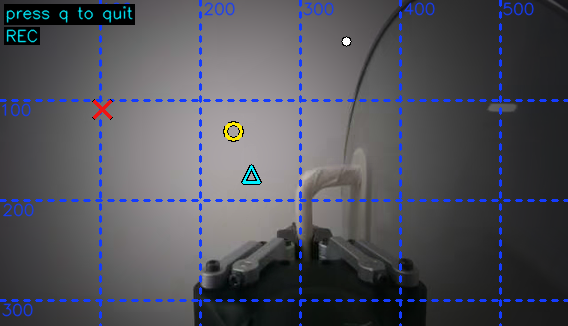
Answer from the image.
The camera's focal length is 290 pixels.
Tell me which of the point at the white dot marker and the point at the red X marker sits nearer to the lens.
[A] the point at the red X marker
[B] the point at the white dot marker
B
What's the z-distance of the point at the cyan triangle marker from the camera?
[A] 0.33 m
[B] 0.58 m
B
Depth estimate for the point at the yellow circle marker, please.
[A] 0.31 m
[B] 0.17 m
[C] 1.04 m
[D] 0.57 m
D
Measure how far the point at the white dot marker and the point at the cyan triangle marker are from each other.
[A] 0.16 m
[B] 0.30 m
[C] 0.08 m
B
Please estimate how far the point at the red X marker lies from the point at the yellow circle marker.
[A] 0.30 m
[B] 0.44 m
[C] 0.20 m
A
